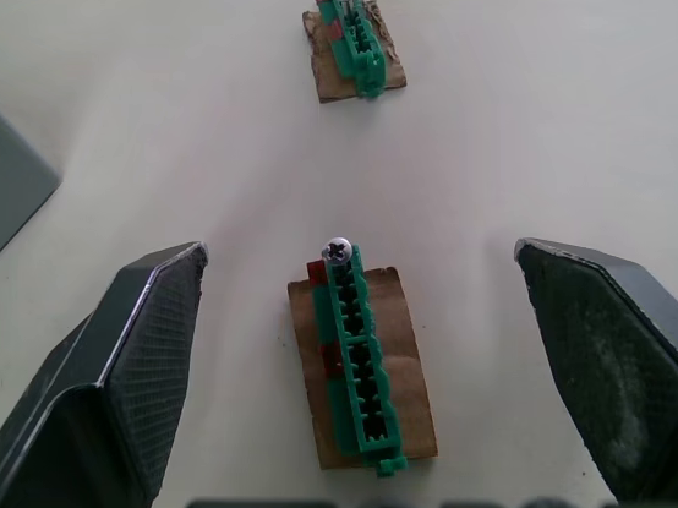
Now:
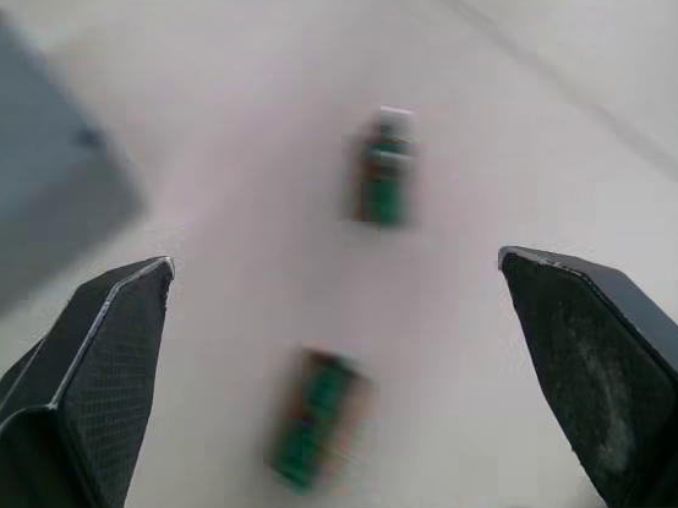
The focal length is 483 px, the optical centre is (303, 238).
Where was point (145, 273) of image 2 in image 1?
on the gripper
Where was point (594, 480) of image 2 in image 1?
on the gripper
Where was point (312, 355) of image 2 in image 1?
moved
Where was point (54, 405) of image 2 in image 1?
on the gripper
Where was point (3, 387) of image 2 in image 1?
on the gripper
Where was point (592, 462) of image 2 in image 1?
on the gripper
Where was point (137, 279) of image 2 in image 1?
on the gripper
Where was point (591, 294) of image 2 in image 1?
on the gripper
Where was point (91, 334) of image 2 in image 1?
on the gripper
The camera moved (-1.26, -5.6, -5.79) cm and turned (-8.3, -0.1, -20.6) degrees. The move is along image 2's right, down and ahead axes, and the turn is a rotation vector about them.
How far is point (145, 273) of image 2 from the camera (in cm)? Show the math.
Same point in image 1: it moves with the camera, so can't triangulate
Depth by eye ≈ 8.9 cm
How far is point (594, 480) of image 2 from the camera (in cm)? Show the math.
Same point in image 1: it moves with the camera, so can't triangulate
Depth by eye ≈ 7.0 cm
